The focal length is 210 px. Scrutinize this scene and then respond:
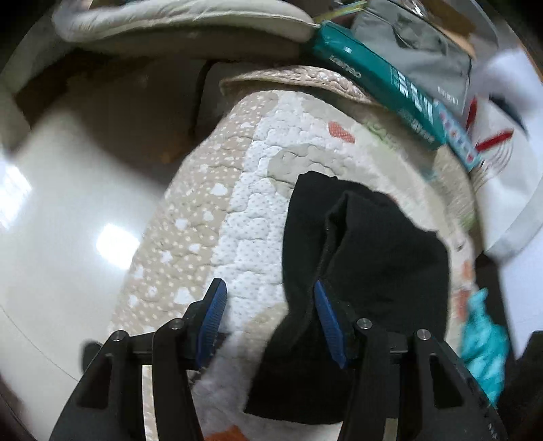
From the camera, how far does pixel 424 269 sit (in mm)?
145

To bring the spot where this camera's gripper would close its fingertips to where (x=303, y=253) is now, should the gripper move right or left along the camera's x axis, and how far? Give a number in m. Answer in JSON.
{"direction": "right", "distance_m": 0.024}

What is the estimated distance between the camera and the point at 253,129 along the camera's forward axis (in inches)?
8.05

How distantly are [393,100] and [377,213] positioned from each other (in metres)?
0.28

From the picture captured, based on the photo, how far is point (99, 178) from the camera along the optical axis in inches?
15.89

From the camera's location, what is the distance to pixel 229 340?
12.6cm

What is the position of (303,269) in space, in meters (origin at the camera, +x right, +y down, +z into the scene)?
(0.023, 0.028, 0.144)

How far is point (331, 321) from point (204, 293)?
0.294 ft

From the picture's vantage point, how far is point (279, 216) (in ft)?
0.56

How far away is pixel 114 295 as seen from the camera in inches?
13.95

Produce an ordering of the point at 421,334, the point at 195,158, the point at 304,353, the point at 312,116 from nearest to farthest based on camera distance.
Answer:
the point at 421,334 → the point at 304,353 → the point at 195,158 → the point at 312,116

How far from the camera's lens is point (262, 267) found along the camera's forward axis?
0.495 ft

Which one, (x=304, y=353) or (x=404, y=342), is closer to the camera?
(x=404, y=342)

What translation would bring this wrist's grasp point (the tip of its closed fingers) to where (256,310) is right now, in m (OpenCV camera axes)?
(-0.010, 0.023, 0.008)

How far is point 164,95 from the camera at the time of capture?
476 millimetres

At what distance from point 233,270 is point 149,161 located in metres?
0.50

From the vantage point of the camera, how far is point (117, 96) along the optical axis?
48.1 cm

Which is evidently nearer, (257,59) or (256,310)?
(256,310)

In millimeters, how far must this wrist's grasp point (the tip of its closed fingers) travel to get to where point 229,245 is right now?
43

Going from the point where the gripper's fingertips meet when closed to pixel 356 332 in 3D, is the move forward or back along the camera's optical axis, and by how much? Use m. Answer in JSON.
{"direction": "back", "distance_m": 0.061}

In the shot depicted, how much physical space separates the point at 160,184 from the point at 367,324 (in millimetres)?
537

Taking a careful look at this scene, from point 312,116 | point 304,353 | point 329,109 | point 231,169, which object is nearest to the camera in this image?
point 304,353

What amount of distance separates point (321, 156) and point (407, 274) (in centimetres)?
14.8

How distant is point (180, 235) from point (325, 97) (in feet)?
0.97

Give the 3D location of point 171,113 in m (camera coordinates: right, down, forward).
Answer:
(-0.287, -0.334, 0.488)

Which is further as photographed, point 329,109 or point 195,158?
point 329,109

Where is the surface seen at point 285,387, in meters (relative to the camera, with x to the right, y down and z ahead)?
(0.010, 0.108, 0.112)
